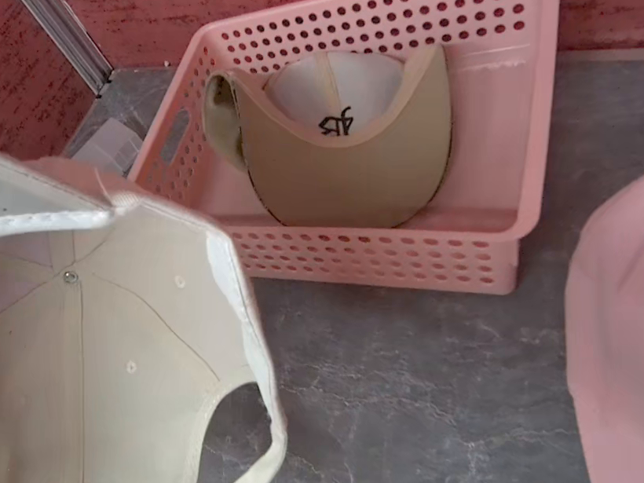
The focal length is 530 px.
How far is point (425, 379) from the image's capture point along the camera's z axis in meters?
0.382

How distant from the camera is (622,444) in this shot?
313 millimetres

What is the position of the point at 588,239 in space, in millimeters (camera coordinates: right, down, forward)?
(148, 1, 336)

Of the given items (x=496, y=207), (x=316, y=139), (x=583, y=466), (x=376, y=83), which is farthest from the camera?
(x=376, y=83)

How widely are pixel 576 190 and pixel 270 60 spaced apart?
0.325 m

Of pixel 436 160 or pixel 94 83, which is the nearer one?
pixel 436 160

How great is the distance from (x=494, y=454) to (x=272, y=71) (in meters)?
0.422

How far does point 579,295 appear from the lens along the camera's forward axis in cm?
34.0

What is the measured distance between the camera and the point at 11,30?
69.1cm

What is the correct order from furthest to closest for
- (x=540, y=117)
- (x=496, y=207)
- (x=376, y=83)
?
(x=376, y=83) > (x=496, y=207) > (x=540, y=117)

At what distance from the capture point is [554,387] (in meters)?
0.358

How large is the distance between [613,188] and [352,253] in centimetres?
18.9

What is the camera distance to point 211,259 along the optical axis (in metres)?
0.193

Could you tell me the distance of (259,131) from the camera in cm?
44.8

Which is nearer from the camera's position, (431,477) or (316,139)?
(431,477)

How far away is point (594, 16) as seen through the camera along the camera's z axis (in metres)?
0.496

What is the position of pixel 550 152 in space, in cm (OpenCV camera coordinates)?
(17.0, -6.2, 45.1)

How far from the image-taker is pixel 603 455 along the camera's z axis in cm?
32.0

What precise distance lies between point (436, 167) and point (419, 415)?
18.1cm

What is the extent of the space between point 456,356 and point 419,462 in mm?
73

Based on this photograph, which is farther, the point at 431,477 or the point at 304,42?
the point at 304,42

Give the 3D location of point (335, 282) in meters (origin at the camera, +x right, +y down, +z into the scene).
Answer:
(0.007, 0.032, 0.439)

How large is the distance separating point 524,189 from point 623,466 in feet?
0.497
